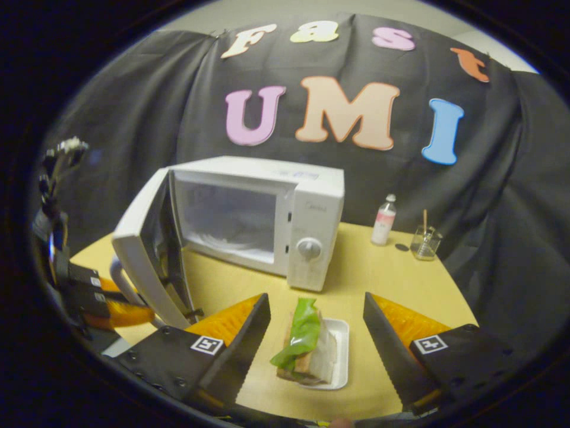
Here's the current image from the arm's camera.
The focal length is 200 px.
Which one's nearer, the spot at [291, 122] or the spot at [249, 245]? The closer one is the spot at [249, 245].
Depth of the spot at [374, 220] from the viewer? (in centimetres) Maybe 72.0 cm.
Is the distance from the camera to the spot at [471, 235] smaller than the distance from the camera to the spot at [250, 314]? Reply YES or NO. NO
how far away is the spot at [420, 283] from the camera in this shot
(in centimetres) 40.0 cm or so.
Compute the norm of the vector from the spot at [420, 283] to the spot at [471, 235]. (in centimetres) 53.3 cm
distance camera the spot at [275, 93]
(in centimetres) Depth: 64.8 cm.
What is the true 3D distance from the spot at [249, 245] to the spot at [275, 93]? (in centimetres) Approximately 68.2 cm.
